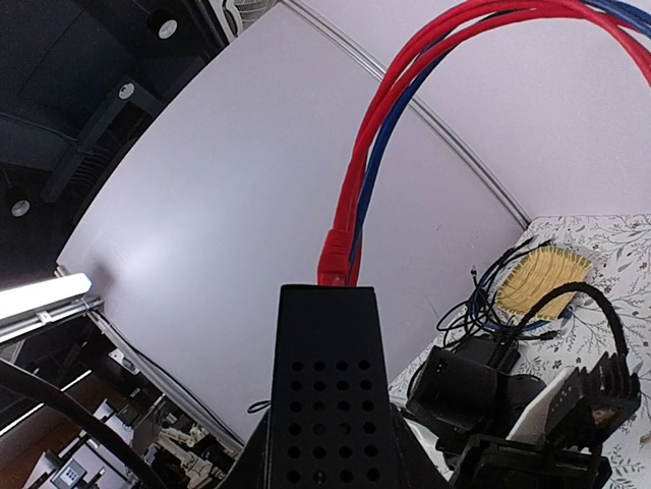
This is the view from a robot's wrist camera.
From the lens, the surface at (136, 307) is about 85 centimeters away.
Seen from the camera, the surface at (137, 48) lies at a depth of 260 centimeters.
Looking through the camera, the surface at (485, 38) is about 47 centimeters away.
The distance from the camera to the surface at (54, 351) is 330 centimeters.
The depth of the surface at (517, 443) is 16 centimeters.
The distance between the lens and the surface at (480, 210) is 87 centimeters.
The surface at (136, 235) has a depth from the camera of 83 centimeters.
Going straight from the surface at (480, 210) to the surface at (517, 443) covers 80 centimeters.
